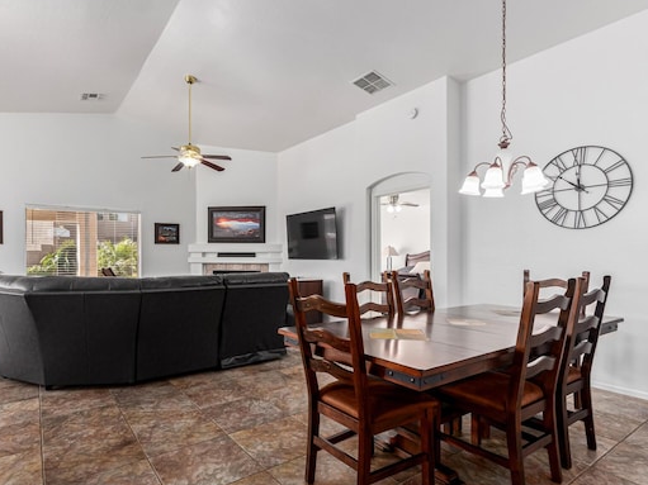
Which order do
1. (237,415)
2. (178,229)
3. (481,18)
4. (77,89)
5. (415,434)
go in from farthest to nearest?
(178,229) → (77,89) → (481,18) → (237,415) → (415,434)

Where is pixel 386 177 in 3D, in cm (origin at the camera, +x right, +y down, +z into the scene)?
(81, -86, 544)

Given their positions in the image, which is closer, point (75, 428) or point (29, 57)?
point (75, 428)

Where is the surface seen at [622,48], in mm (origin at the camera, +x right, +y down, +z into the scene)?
(2509, -1646, 3615)

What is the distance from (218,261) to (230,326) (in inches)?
143

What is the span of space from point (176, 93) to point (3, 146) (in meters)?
2.79

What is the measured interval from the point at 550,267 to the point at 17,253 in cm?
696

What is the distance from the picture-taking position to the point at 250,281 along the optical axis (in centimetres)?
389

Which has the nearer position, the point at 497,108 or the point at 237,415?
the point at 237,415

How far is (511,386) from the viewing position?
6.31 ft

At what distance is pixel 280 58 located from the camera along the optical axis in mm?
4432

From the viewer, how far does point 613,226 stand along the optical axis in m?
3.65

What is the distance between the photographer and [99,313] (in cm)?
319

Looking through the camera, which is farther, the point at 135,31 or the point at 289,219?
the point at 289,219

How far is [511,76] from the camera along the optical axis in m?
4.31

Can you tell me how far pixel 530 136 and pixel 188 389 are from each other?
403 cm

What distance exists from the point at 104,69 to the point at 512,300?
17.6 ft

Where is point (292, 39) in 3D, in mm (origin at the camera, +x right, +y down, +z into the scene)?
(-330, -2056, 4053)

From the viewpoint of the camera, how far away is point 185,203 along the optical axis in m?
7.27

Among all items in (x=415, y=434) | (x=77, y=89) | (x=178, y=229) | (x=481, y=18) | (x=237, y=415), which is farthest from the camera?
(x=178, y=229)

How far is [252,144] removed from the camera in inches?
291

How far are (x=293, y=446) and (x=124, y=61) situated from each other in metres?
4.54

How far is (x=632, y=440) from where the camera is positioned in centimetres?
271
